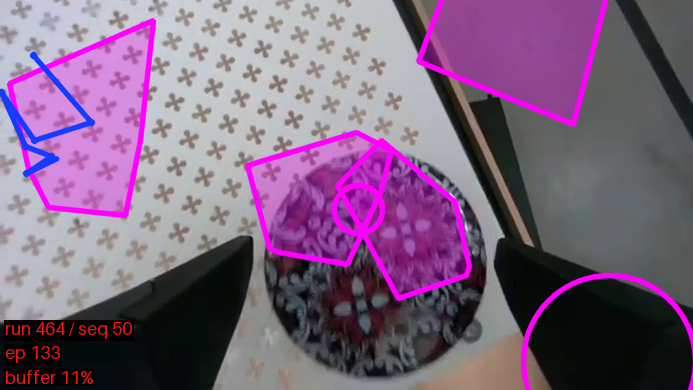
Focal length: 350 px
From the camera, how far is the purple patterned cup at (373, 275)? approximately 9 cm
